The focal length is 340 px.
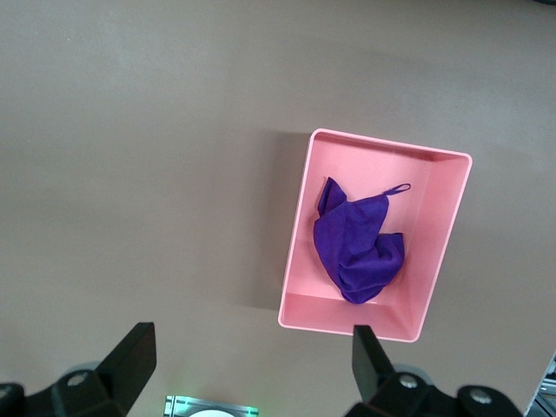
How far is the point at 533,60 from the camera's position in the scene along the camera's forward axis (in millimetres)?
547

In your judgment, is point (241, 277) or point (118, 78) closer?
point (118, 78)

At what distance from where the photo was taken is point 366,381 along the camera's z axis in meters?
0.126

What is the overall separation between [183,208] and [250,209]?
11.8cm

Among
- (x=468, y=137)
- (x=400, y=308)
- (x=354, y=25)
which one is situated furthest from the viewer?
(x=400, y=308)

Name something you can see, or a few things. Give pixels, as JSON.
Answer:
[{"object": "pink bin", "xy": [295, 261]}]

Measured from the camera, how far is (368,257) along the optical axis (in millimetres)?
593

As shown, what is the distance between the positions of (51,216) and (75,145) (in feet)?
0.453

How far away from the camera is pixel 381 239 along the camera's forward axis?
60.7 cm

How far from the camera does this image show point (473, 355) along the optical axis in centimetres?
69.1

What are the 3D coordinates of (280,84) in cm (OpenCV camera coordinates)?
(0.0, -20.3, 54.5)

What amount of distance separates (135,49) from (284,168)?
0.304 m

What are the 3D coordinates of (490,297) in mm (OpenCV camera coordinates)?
(415, 173, 657)

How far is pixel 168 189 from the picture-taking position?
58.3 cm

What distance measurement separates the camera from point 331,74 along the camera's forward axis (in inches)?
21.41

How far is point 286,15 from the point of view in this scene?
1.705ft

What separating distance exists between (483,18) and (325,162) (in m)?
0.335

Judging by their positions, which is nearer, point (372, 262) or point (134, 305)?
point (372, 262)
